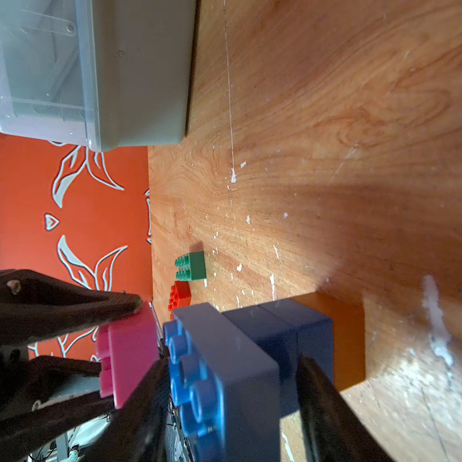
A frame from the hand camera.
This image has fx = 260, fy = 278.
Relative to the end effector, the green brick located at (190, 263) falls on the left.
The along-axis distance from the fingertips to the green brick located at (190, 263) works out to 199 mm.
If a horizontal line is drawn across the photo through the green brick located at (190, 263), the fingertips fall below it.
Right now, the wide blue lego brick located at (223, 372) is 24 mm from the gripper tips.
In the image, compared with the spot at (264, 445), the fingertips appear higher.
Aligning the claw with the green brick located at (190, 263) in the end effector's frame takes 54 mm to the left and 92 mm down.
